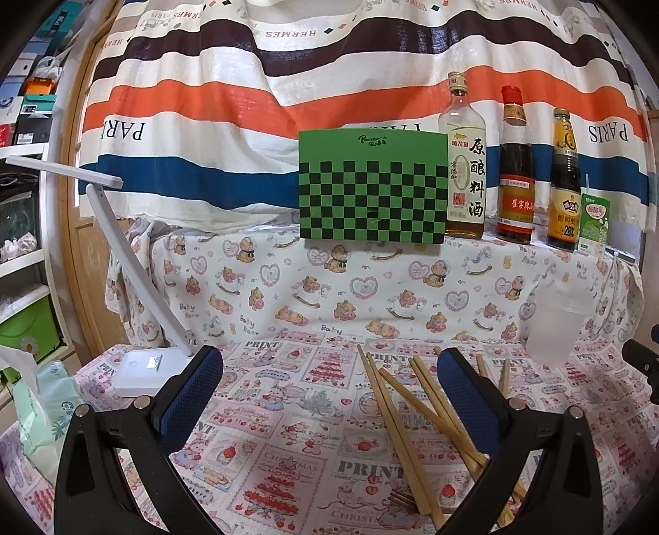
What's the depth of point column 521, row 234 in this frame? (Unit: cm) A rough figure will do. Answer in a sentence.
From where the picture was taken, point column 521, row 234 is about 29 cm away.
Am I right that point column 452, row 442 is closer to the camera than point column 460, row 267, or not?
yep
How far does the camera sit from point column 129, row 398? (Unit: cm) A rough figure will do. Answer in a sentence.
Measured from the camera, point column 129, row 398 is 20 cm away.
Looking from the camera, how much further away is point column 209, row 247 than point column 425, row 374? (Unit: cm) A rough figure will do. Answer in a sentence.
Point column 209, row 247 is more remote from the camera than point column 425, row 374 by 9 cm.
